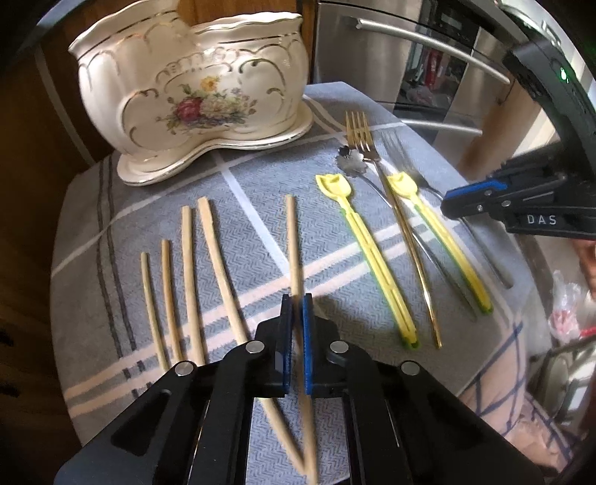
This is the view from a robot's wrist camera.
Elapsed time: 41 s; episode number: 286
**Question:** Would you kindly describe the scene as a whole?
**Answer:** A table covered with a blue-grey striped cloth holds a row of wooden sticks, several utensils in metallic and yellow tones, and a white ceramic piece with a floral design. A black gripper extends from the bottom edge, and another black device enters from the right. A stainless-steel appliance and wooden surfaces are visible in the background.

**Question:** Camera-to-ceramic holder near [194, 92] range? Spell it out.
**Answer:** eleven centimetres

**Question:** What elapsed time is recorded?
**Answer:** The recorded elapsed time is 41 s.

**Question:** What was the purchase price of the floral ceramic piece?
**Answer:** The photo cannot show this.

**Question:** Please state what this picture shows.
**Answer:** The picture shows a black robotic gripper over a cloth-covered table on which wooden sticks, forks, other utensils and a floral ceramic piece are arranged.

**Question:** Can you measure point [283, 109] to point [117, 255]? Spell it out.
**Answer:** seventeen centimetres

